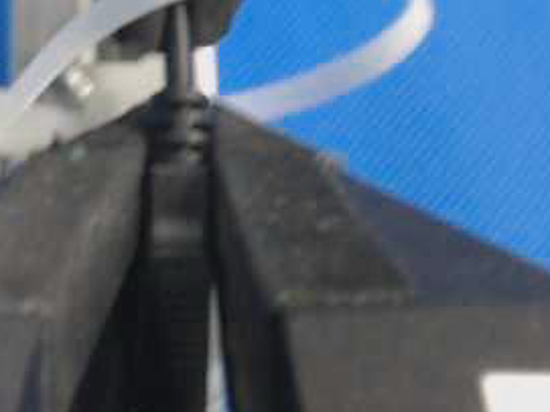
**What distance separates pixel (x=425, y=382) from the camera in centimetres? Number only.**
7.1

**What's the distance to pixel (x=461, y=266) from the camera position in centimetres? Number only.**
8.7

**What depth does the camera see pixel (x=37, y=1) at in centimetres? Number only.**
18.2

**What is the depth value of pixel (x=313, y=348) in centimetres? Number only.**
7.3

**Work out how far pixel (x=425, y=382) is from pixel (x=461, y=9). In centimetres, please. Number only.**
16.4

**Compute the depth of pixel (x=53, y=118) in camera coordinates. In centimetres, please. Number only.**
17.0

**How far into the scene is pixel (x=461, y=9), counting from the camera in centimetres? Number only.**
22.7

